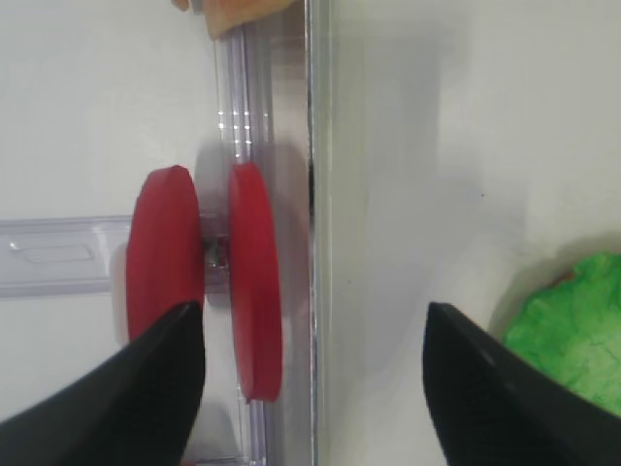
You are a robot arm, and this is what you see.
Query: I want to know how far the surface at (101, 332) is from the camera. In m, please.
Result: 0.217 meters
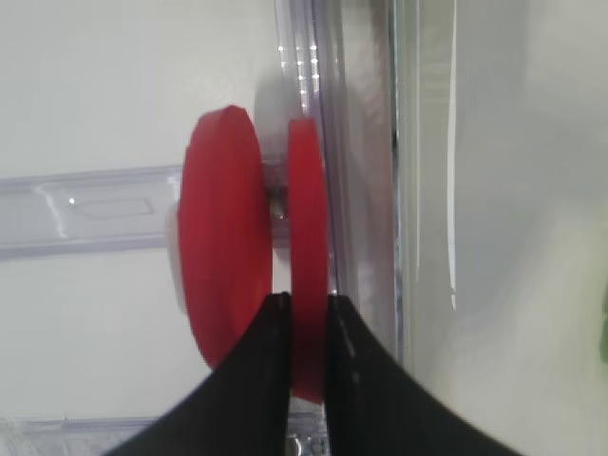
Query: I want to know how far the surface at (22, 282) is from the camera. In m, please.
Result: 0.202 meters
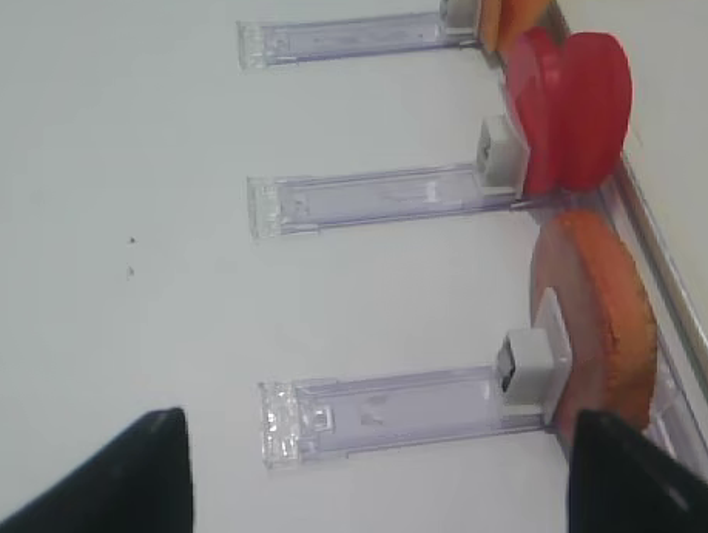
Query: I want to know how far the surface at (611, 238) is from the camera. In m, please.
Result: 0.272 meters
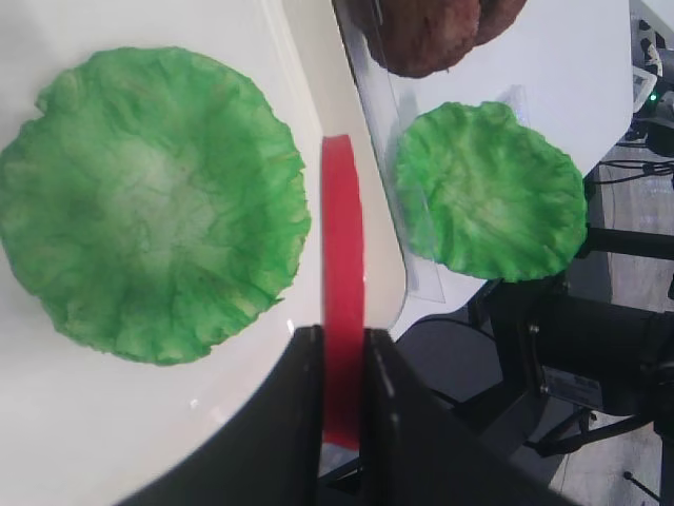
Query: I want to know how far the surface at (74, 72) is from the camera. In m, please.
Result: 0.171 meters
